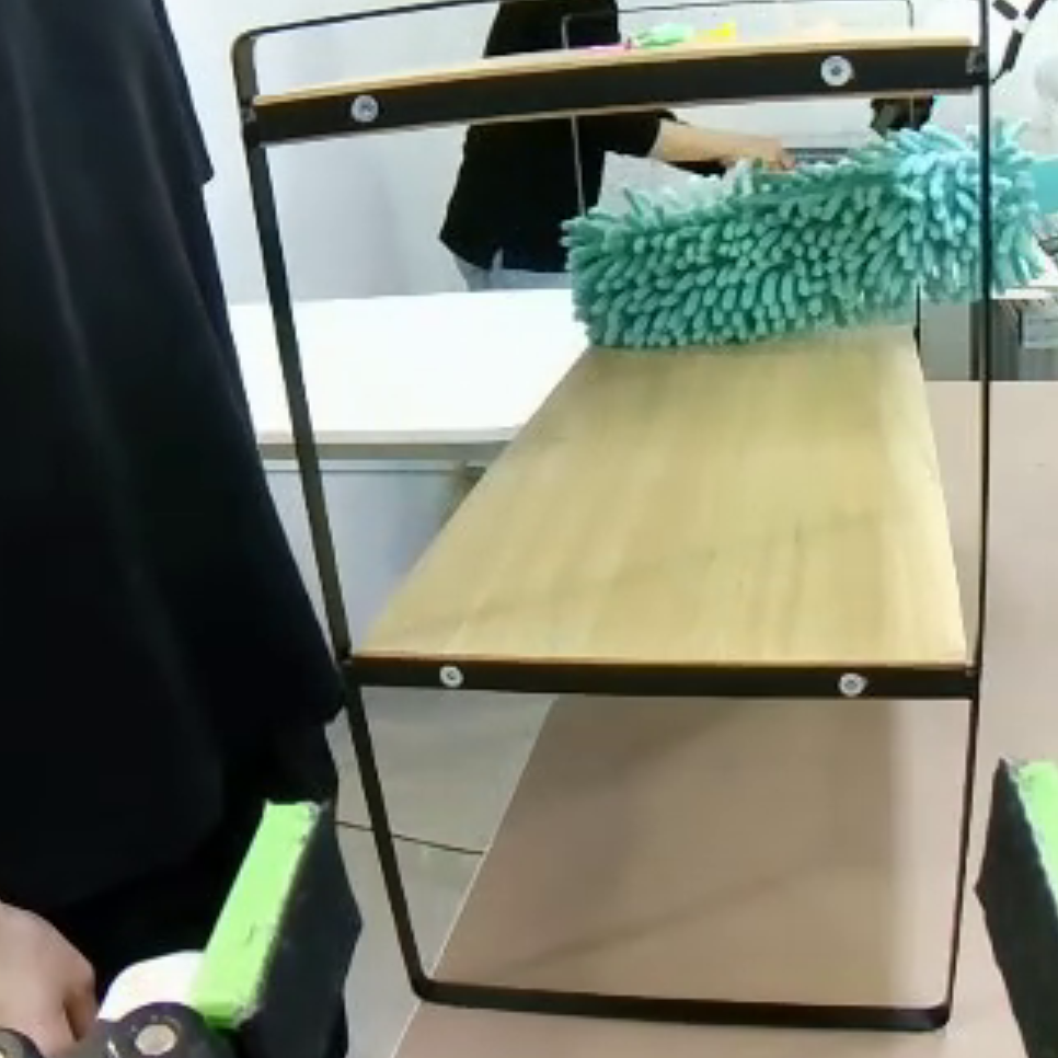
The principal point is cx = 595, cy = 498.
What is the 3D position of the teal fluffy duster relative to the camera, given as x, y, z in inches with axes x right, y down, z forward?
=> 3.5, -5.4, 26.0
